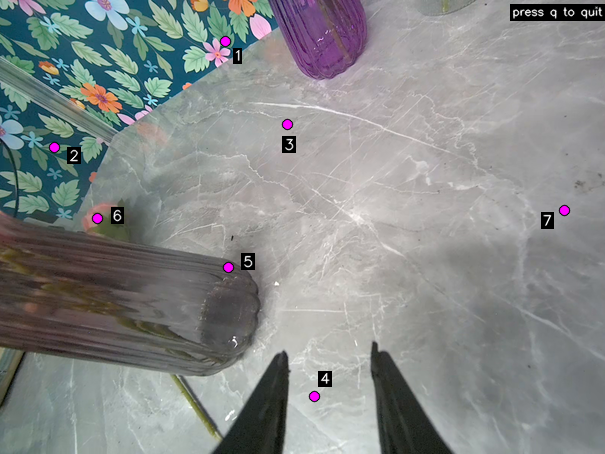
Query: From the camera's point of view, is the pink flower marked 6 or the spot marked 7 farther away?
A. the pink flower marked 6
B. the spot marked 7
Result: A
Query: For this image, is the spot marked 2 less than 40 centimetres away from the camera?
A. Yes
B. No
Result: B
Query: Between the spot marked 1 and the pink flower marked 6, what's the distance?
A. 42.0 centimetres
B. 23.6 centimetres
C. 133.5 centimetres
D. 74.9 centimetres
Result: A
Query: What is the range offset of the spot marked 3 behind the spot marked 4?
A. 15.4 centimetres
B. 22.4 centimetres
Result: A
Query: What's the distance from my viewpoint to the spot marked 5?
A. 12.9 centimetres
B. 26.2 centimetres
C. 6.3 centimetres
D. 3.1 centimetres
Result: B
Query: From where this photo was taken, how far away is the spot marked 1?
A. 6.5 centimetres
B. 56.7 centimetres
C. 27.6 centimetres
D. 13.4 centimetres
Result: B
